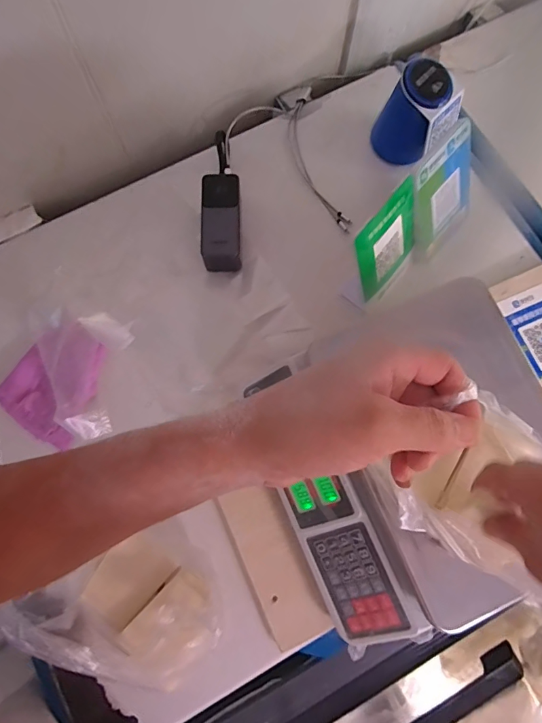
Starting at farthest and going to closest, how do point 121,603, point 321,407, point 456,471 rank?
point 121,603 → point 456,471 → point 321,407

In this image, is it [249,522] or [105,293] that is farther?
[105,293]

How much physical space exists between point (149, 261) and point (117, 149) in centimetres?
20.7

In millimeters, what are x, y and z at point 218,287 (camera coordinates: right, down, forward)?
(-77, -108, 615)

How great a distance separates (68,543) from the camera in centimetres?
26.1

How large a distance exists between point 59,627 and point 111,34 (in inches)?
28.16

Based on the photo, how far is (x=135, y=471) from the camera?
0.235 meters

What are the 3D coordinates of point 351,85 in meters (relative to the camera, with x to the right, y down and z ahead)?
(0.139, -0.475, 0.726)

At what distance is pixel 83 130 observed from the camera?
2.034ft

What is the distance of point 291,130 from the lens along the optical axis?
687 mm

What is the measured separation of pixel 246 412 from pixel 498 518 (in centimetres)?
24.9

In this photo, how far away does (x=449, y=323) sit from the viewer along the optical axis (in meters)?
0.488

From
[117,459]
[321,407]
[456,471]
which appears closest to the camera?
[321,407]

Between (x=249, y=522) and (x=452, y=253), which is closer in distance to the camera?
(x=249, y=522)

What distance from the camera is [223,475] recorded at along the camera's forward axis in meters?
0.229

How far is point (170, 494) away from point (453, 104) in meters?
0.637

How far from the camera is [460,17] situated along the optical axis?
787 millimetres

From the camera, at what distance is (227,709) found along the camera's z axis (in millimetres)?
536

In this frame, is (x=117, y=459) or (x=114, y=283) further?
(x=114, y=283)

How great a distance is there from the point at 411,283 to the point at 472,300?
14.4 cm

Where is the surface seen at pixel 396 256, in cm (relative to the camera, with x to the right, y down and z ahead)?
(16.9, -14.2, 56.9)

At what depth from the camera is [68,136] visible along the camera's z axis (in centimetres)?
61.6

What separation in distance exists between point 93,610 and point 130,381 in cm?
28.4
